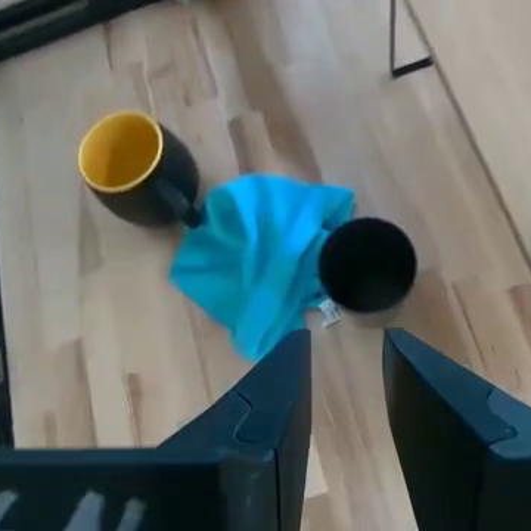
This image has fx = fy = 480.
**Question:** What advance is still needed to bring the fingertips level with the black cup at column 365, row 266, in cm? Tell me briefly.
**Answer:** Around 31.4 centimetres forward.

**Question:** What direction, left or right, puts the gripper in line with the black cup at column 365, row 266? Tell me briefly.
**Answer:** Right for the black cup at column 365, row 266.

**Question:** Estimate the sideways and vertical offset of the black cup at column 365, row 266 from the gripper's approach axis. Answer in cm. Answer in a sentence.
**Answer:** It's 4.1 centimetres right and 9.8 centimetres down in the gripper's frame.

